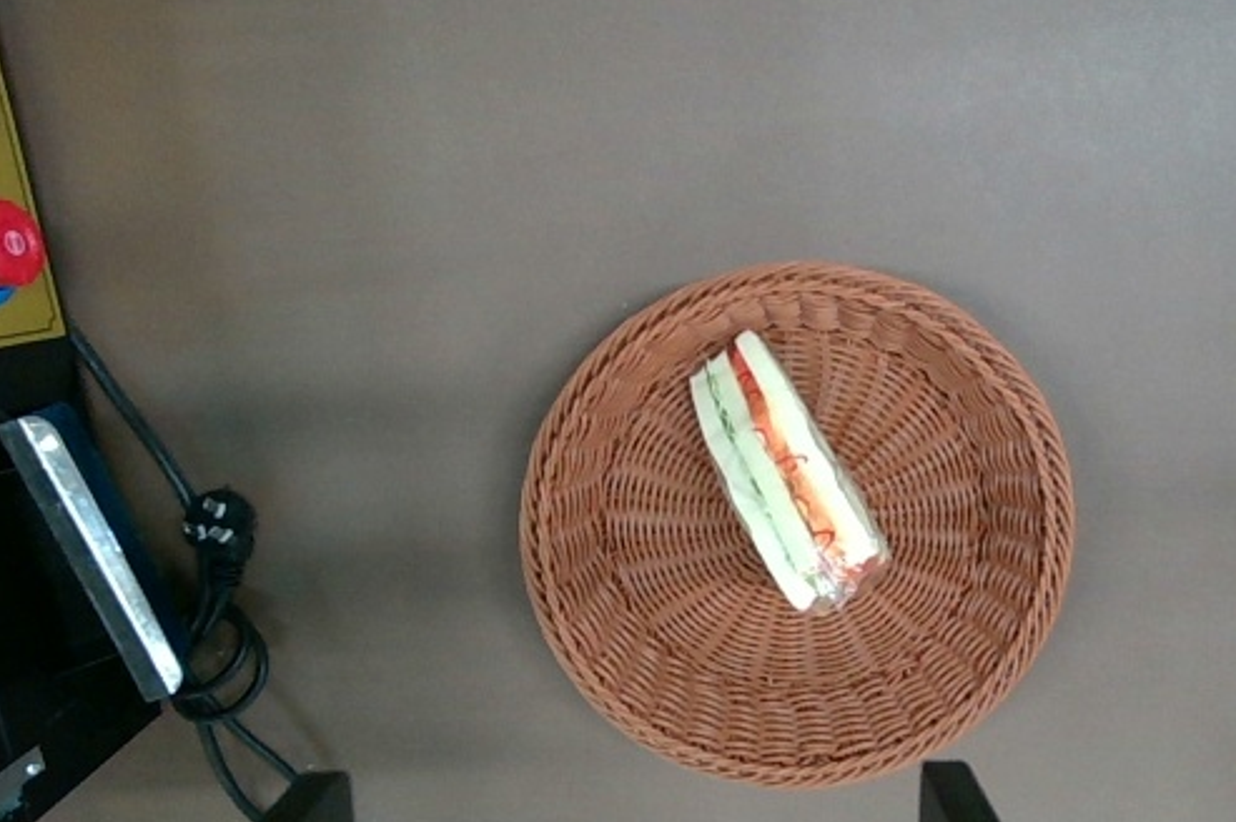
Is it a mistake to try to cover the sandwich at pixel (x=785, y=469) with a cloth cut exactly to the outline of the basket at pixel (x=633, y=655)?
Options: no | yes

no

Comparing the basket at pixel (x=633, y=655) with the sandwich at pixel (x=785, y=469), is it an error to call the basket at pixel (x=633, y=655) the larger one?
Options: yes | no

no

